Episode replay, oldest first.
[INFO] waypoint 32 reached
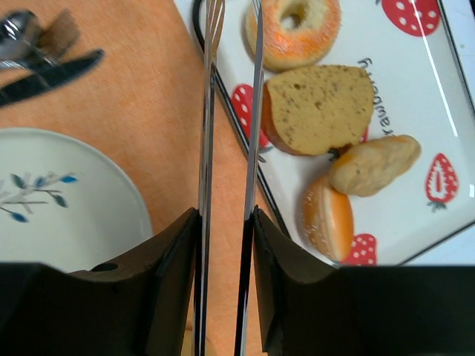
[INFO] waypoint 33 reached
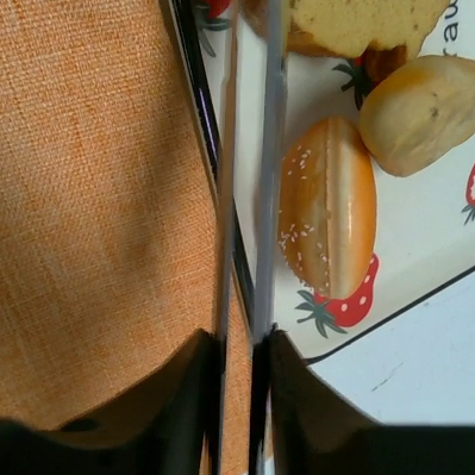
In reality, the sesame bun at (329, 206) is 1.7 inches wide.
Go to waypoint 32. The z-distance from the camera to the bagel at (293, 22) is 10.8 inches.
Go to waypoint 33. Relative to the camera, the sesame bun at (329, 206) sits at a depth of 7.9 inches.
